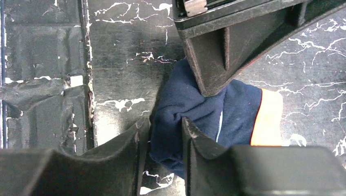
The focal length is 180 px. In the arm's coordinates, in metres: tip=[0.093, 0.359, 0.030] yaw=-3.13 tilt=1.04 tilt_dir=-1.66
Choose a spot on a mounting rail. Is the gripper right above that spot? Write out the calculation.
Mounting rail: pixel (45, 73)
Where the gripper would land: (164, 120)
Offset right in the image ≈ -0.105 m
Offset up in the image ≈ 0.042 m
Image right, in the arm's axes = (cos(yaw), sin(yaw)) = (cos(-3.13), sin(-3.13)) = (-1.000, -0.012)
Image up, in the arm's axes = (-sin(yaw), cos(yaw)) = (0.012, -1.000)
Move = offset right × image right + offset up × image up = -0.105 × (-1.000, -0.012) + 0.042 × (0.012, -1.000) = (0.106, -0.041) m
Goal = tip + move = (0.093, 0.359) + (0.106, -0.041) = (0.199, 0.318) m
Length of the move = √(0.106² + (-0.041)²) = 0.114 m
Lined up (within 0.02 m)? 0.114 ≥ 0.02, so no
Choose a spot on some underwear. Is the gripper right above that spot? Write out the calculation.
Underwear: pixel (233, 110)
Where the gripper would land: (164, 120)
Offset right in the image ≈ 0.062 m
Offset up in the image ≈ 0.009 m
Image right, in the arm's axes = (cos(yaw), sin(yaw)) = (cos(-3.13), sin(-3.13)) = (-1.000, -0.012)
Image up, in the arm's axes = (-sin(yaw), cos(yaw)) = (0.012, -1.000)
Move = offset right × image right + offset up × image up = 0.062 × (-1.000, -0.012) + 0.009 × (0.012, -1.000) = (-0.062, -0.010) m
Goal = tip + move = (0.093, 0.359) + (-0.062, -0.010) = (0.031, 0.349) m
Length of the move = √((-0.062)² + (-0.010)²) = 0.063 m
Lined up (within 0.02 m)? 0.063 ≥ 0.02, so no
